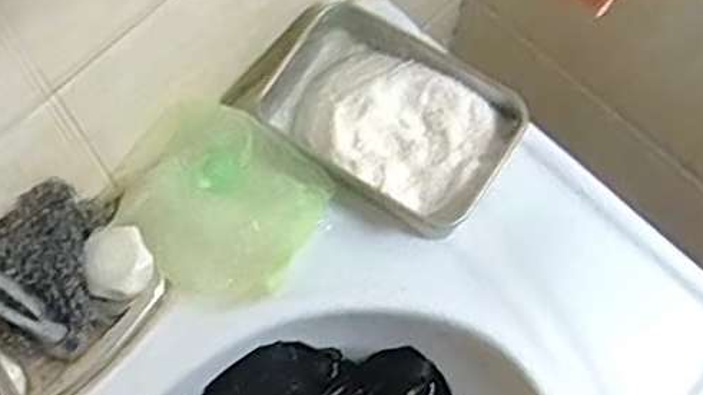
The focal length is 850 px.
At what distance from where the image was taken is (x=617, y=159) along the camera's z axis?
31.31 inches

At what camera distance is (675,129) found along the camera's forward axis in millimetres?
732

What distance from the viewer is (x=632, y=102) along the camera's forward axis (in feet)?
2.452

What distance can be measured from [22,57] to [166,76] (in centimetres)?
12.4

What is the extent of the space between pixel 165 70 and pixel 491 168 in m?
0.200

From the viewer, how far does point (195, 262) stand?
1.713 ft

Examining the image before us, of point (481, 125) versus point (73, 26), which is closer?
point (73, 26)

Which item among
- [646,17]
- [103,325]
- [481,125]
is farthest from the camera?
[646,17]

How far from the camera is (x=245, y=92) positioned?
0.575 meters

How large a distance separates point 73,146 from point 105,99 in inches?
1.22

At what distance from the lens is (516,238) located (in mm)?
542

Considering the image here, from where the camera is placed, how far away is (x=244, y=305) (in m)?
0.525

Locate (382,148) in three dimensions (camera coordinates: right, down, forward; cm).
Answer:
(1.9, -3.0, 54.1)

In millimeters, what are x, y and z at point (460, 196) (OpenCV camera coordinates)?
(64, 1, 519)

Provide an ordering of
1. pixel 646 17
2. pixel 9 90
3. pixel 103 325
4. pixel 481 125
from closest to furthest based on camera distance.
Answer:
pixel 9 90
pixel 103 325
pixel 481 125
pixel 646 17

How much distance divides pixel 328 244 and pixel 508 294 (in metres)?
0.116

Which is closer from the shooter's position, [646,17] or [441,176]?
[441,176]

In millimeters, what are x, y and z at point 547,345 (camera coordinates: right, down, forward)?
(119, 91, 522)

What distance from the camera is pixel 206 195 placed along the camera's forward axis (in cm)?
52.9

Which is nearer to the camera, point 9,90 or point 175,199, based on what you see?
point 9,90

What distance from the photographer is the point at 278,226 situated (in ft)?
1.726

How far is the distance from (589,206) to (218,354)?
0.250m

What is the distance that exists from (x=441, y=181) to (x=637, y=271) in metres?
0.133
